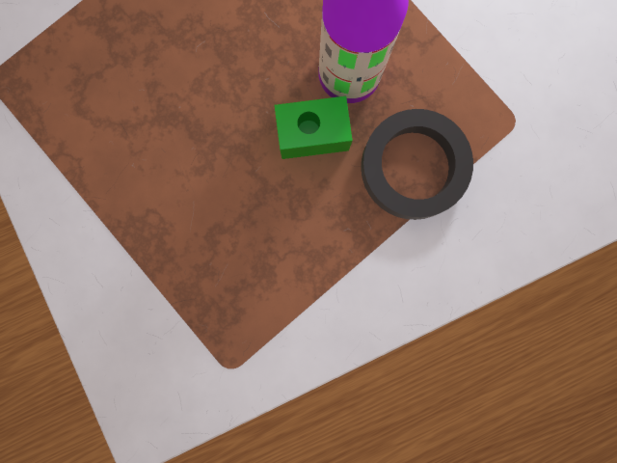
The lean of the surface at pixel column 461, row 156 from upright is 90 degrees.
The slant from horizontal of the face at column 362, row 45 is 90 degrees.
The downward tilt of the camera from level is 86 degrees.
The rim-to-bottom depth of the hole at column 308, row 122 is 1.1 inches.
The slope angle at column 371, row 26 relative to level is 63 degrees.
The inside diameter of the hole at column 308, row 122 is 0.9 inches.
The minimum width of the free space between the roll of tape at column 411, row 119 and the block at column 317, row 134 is 0.6 inches.
